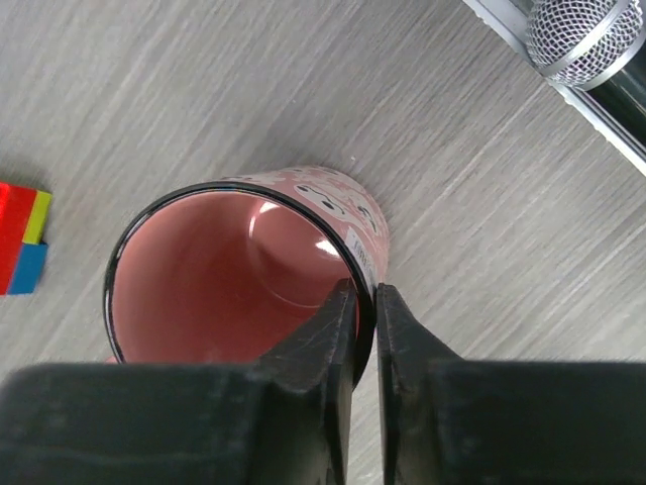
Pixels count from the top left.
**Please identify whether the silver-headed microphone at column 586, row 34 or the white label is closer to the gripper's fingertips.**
white label

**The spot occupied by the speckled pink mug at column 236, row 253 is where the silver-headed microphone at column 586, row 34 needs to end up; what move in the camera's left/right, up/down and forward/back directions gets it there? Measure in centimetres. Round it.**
left by 16 / down by 10 / back by 0

